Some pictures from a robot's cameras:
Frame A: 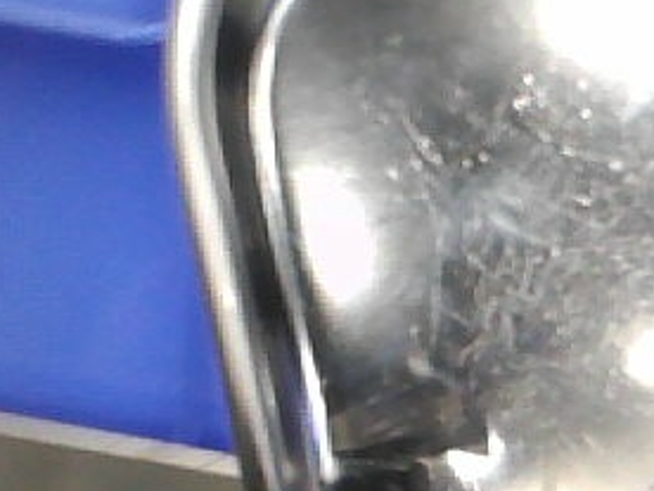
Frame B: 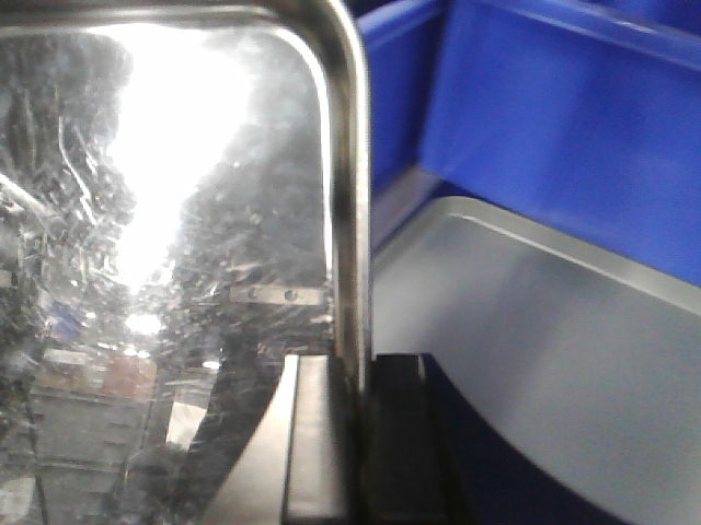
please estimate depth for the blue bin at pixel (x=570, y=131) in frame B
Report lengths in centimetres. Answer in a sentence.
I'd say 39.2 centimetres.
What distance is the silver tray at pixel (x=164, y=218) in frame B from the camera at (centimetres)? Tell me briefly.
About 13.6 centimetres from the camera.
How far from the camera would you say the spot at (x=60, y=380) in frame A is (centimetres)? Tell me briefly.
Approximately 34.2 centimetres.
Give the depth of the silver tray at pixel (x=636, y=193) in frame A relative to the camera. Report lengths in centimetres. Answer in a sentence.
The camera is 13.5 centimetres from the silver tray at pixel (x=636, y=193) in frame A.
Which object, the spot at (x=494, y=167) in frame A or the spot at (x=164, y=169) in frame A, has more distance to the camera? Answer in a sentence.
The spot at (x=164, y=169) in frame A lies farther out.
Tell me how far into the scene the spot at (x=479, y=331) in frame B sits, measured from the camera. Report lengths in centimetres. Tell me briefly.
Somewhere near 37.8 centimetres.
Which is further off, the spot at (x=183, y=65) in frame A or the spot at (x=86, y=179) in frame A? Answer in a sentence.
The spot at (x=86, y=179) in frame A is farther.
